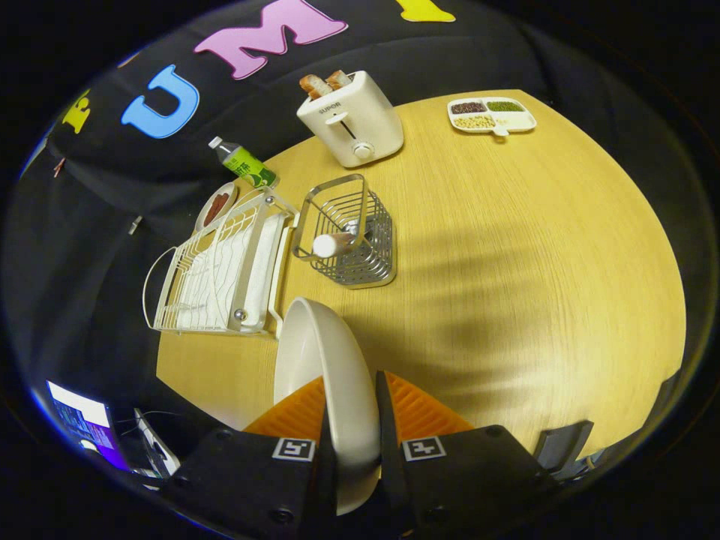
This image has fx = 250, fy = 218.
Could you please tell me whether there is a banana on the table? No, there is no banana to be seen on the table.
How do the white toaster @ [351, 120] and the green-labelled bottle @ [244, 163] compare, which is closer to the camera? The white toaster
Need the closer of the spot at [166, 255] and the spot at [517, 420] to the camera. The spot at [517, 420]
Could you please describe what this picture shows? A gripper with orange fingers holds a white bowl over a light wooden table with a toaster, a wire basket, a dish rack, a bottle and a divided tray of small grains or beans, with colourful letters on dark fabric behind.
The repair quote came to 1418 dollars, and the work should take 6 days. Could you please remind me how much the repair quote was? 1418 dollars.
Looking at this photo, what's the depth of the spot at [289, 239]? Approximately 0.407 metres
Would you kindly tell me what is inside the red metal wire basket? The wire basket is actually silver, and it holds a bottle-like item with a pale, rounded end.
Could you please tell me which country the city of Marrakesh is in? Marrakesh is in Morocco.
